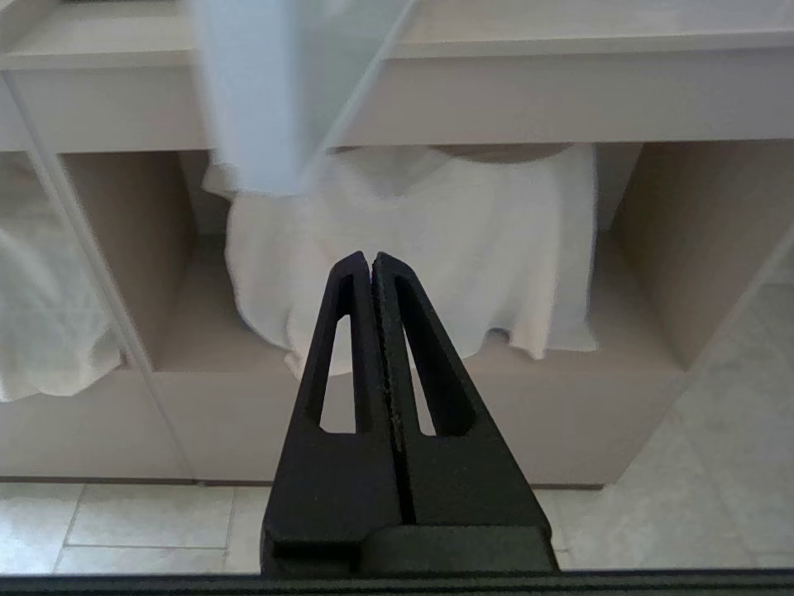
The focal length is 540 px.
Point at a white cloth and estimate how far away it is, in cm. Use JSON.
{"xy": [487, 224], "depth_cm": 71.2}
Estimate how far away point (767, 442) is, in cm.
115.4
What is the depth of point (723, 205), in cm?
72.6
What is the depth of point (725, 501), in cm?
107.6
